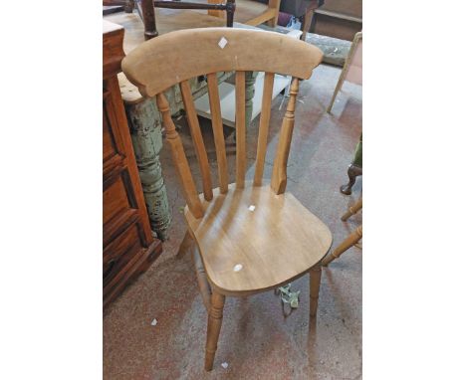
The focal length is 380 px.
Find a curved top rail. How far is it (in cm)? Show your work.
Location: (215, 56)
Endpoints: (121, 64), (319, 50)
Size in the image = √((319 - 121)² + (64 - 50)²) = 198 px
Real size ≈ 47.5 cm
Depth = focal length · real size / size in the image = 380 · 47.5 / 198 = 91.2 cm
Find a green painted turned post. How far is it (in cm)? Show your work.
Location: (150, 162)
Endpoints: (140, 101), (162, 240)
Size in the image = √((162 - 140)² + (240 - 101)²) = 141 px
Real size ≈ 41.9 cm
Depth = focal length · real size / size in the image = 380 · 41.9 / 141 = 112.9 cm
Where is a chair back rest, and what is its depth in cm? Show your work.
Location: (209, 62)
Endpoints: (189, 30), (277, 193)
Size in the image = √((277 - 189)² + (193 - 30)²) = 185 px
Real size ≈ 45.5 cm
Depth = focal length · real size / size in the image = 380 · 45.5 / 185 = 93.5 cm
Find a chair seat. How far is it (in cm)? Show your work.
Location: (257, 239)
Endpoints: (194, 238), (331, 240)
Size in the image = √((331 - 194)² + (240 - 238)²) = 137 px
Real size ≈ 36.6 cm
Depth = focal length · real size / size in the image = 380 · 36.6 / 137 = 101.5 cm
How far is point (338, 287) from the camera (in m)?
1.410
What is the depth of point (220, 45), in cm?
91.5
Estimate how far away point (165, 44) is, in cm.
83.8
